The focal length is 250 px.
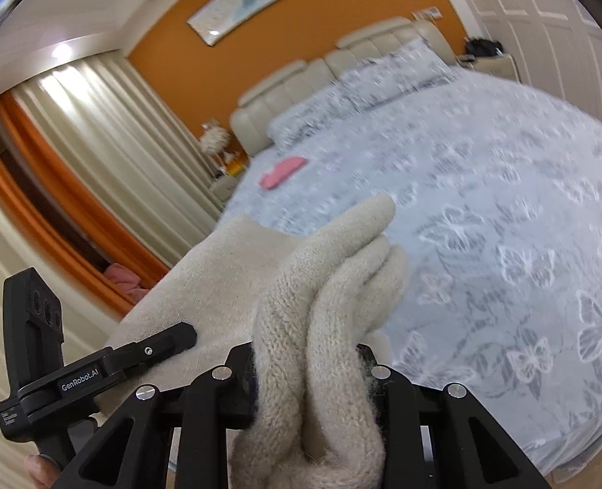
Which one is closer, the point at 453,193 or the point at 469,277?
the point at 469,277

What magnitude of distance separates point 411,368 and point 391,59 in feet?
5.50

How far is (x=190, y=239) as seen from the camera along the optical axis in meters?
1.81

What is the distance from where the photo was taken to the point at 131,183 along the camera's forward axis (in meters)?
1.48

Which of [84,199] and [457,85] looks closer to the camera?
[457,85]

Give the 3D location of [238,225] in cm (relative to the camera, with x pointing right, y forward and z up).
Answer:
(-4.9, 19.5, 1.5)

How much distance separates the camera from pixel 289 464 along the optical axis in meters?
0.06

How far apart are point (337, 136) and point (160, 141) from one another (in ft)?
5.11

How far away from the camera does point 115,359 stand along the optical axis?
103mm

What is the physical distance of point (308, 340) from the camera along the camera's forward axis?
0.09 meters

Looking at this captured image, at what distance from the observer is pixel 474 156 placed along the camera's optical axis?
1.786 ft

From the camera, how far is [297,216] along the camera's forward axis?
84.3 cm

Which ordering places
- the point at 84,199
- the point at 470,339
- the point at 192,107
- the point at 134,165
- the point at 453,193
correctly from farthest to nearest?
the point at 192,107
the point at 134,165
the point at 84,199
the point at 453,193
the point at 470,339

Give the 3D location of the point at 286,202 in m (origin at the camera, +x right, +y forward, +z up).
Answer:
(-0.057, 0.973, 0.161)

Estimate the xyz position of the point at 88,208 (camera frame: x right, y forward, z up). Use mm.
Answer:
(-1294, 1153, 251)

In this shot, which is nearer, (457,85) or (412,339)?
(412,339)

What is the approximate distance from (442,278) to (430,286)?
26 millimetres

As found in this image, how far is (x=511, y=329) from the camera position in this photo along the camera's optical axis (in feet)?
0.84

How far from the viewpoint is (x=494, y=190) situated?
0.44 meters

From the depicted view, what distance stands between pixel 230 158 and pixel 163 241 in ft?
3.48

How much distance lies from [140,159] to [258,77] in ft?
3.79

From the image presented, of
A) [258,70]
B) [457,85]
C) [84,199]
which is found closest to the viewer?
[457,85]

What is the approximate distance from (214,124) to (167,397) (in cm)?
250.5
